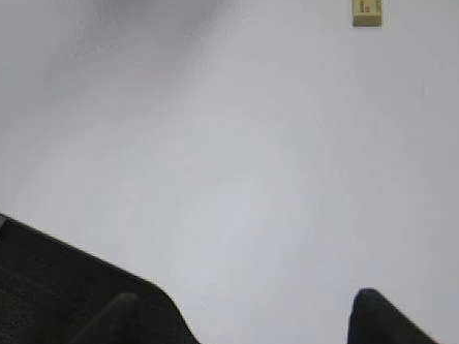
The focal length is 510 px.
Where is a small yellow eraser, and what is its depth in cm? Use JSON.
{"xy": [372, 16], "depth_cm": 39.2}
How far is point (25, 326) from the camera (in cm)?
101.3
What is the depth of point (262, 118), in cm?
37.6
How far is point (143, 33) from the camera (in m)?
0.412
